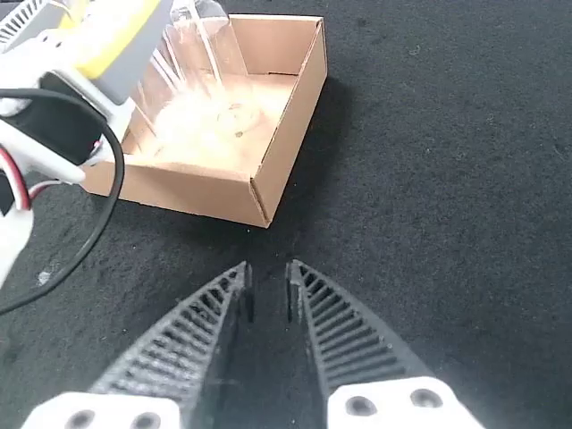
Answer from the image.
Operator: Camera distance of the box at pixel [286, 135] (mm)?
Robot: ~259 millimeters
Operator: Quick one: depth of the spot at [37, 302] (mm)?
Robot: ~260 millimeters
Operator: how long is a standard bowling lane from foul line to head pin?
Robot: 60 feet (about 18.3 m)
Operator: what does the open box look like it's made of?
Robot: Brown cardboard
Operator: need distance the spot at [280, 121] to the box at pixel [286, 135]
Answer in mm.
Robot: ~14 millimeters
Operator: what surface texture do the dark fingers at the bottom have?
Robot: They have raised ridges running across them in rows.
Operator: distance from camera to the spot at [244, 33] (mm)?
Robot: ~314 millimeters
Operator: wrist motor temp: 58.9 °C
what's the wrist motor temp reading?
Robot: 58.9 °C
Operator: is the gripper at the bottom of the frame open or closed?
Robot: Slightly open
